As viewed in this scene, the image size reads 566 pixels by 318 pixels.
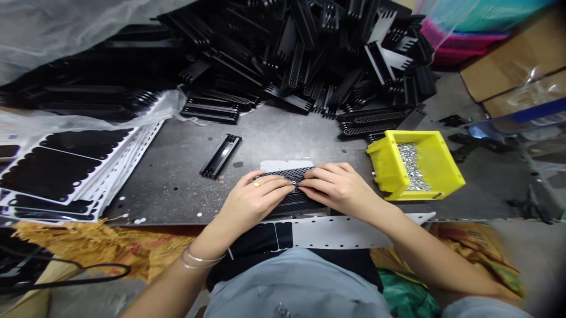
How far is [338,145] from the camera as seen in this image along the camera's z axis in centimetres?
35.1

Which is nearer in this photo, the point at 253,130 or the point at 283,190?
the point at 283,190

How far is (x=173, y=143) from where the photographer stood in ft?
1.059

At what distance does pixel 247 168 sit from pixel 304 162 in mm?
133

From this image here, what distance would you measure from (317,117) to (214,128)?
0.269 metres

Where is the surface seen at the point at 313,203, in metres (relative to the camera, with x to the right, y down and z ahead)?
(0.068, 0.107, 0.262)

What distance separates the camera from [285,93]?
0.346 meters

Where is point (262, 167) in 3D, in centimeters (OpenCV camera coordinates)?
(-3.4, 2.3, 31.6)

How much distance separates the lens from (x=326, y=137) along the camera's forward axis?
0.357 meters

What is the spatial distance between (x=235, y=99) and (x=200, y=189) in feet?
0.926

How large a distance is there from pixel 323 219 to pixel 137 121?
1.396 feet

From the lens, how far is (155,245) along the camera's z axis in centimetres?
32.0

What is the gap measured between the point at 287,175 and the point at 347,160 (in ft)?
0.541

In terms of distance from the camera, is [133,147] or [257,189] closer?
[257,189]

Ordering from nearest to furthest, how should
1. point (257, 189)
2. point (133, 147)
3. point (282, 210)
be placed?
point (257, 189), point (282, 210), point (133, 147)

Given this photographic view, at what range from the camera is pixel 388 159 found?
11.12 inches

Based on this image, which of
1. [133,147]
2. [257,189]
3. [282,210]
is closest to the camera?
[257,189]

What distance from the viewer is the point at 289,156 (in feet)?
1.080

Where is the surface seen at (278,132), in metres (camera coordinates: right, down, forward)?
(0.003, -0.090, 0.352)

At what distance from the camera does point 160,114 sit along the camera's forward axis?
0.267 metres

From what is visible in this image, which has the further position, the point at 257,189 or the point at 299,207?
the point at 299,207

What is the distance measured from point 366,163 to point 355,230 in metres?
0.197

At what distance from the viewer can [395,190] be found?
264 mm
